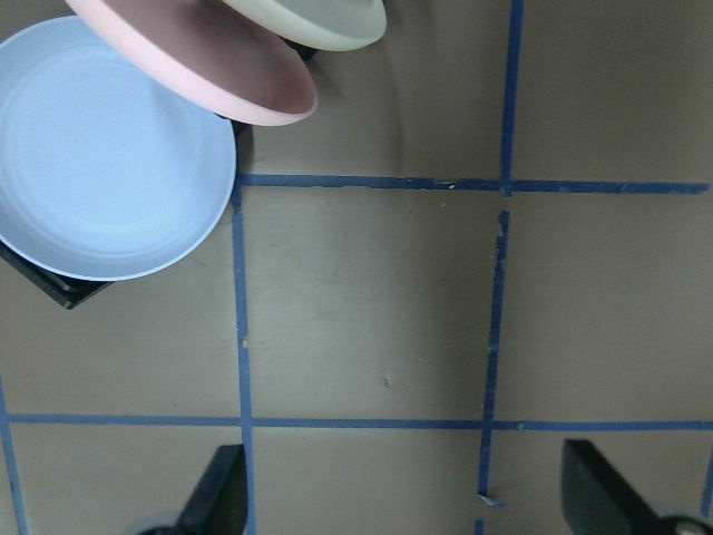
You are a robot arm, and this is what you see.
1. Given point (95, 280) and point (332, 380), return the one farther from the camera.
point (332, 380)
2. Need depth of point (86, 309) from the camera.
0.485 m
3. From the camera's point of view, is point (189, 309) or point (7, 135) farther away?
point (189, 309)
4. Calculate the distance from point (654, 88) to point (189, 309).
0.458 m
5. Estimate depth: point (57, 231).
0.421 m
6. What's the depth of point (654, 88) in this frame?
0.443 m
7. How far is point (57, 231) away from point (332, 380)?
0.275 m
